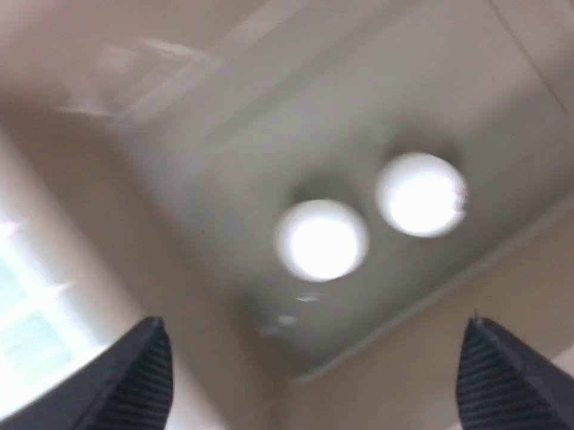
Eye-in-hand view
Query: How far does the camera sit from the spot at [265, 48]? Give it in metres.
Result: Somewhere near 0.264 metres.
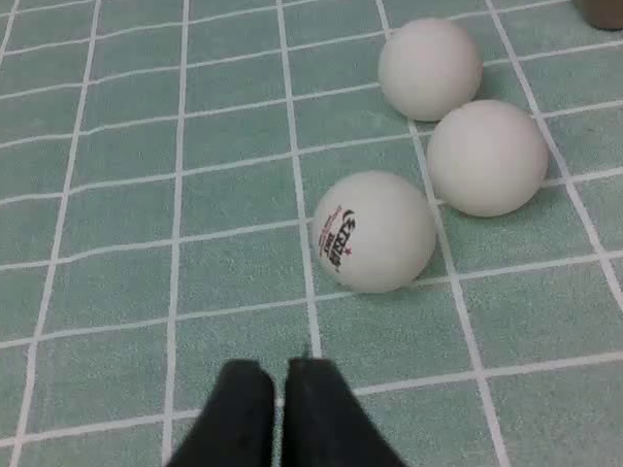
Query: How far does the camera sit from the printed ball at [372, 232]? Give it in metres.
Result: Somewhere near 0.297 metres.
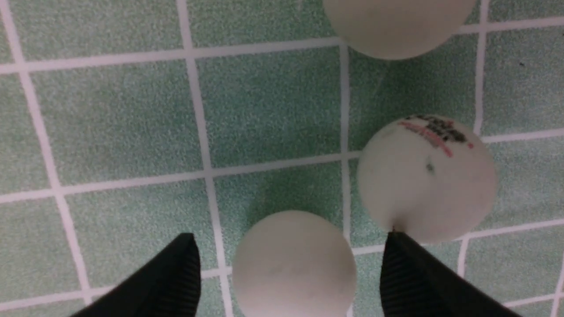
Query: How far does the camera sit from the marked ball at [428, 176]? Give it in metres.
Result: Somewhere near 0.112 metres.
